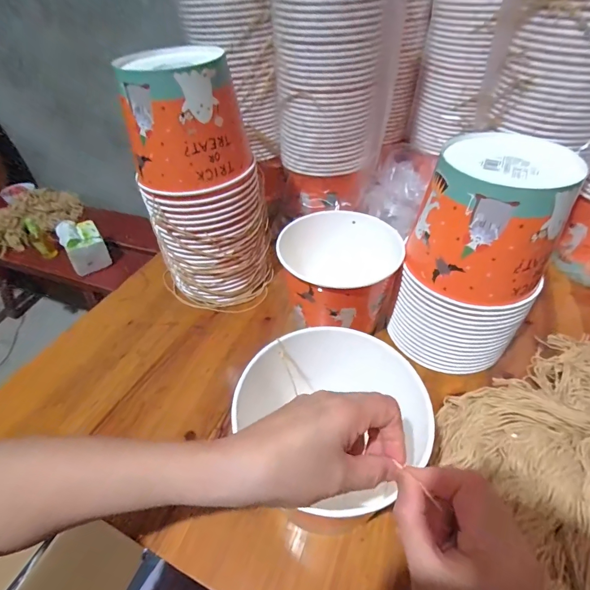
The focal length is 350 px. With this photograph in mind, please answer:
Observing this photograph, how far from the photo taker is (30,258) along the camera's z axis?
108.3 centimetres

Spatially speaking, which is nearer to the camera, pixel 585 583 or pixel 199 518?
pixel 585 583

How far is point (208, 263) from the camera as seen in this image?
0.53m

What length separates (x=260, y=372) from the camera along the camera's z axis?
0.32m

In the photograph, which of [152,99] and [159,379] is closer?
[152,99]

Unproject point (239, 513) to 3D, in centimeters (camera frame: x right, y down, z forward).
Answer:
(-5.7, 22.4, 35.7)

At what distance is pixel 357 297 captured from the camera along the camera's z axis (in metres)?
0.44

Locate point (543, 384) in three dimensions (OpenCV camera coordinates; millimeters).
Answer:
(314, 113, 440)

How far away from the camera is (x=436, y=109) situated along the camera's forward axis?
0.62 metres

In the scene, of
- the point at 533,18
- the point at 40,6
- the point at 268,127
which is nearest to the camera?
the point at 533,18

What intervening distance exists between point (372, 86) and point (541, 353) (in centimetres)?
45.6

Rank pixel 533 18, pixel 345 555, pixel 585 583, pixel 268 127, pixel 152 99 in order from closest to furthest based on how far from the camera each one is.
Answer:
pixel 585 583
pixel 345 555
pixel 152 99
pixel 533 18
pixel 268 127

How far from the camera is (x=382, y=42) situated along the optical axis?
487 millimetres

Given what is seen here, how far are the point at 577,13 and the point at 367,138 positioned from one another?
0.904ft

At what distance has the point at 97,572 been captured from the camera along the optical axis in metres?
0.57

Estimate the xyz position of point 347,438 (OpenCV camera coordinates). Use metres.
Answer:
(0.034, 0.092, 0.224)

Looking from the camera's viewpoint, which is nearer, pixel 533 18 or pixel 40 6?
pixel 533 18

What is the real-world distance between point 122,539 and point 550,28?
3.168 feet

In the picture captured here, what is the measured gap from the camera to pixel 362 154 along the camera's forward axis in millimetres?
589

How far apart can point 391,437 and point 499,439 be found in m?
0.19

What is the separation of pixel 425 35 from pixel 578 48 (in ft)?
0.87

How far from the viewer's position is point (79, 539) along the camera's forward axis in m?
0.56

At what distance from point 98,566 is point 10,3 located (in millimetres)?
1374
